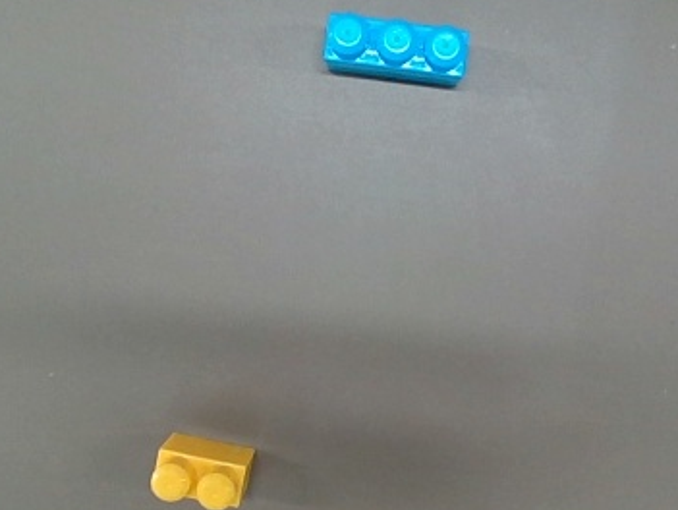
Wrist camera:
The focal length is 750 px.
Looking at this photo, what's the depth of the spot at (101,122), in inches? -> 21.6 in
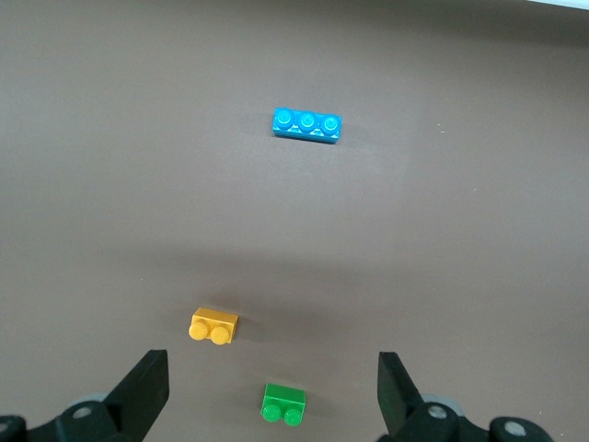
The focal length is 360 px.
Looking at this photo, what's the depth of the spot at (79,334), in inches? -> 22.0 in
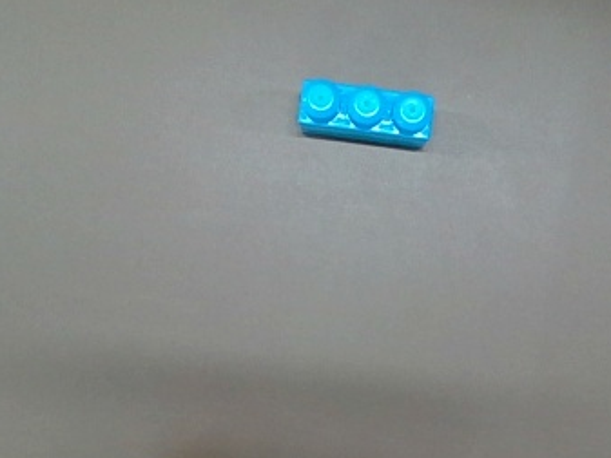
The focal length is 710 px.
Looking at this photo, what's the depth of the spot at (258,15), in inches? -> 21.9 in
